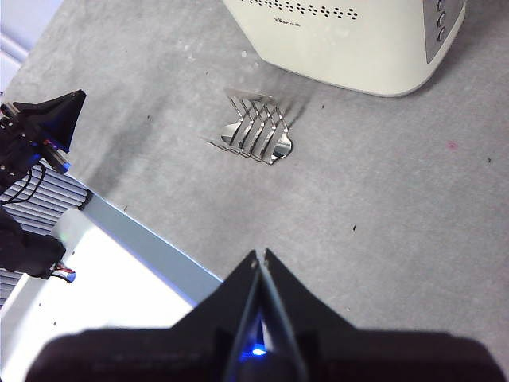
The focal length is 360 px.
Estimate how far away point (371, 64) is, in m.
0.368
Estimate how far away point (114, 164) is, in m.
0.606
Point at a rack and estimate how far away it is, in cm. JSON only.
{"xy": [256, 130], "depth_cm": 49.8}
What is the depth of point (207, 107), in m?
0.555
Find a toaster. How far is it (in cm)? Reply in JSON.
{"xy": [358, 33], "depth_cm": 32.9}
